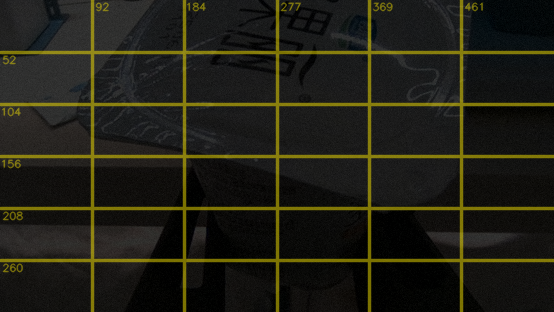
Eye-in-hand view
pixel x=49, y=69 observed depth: 63.3 cm
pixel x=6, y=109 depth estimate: 53.6 cm
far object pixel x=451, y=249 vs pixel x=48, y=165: pixel x=451, y=249
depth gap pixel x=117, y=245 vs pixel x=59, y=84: 15.5 cm
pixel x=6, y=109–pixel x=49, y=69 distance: 12.0 cm
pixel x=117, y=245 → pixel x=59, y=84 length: 30.7 cm
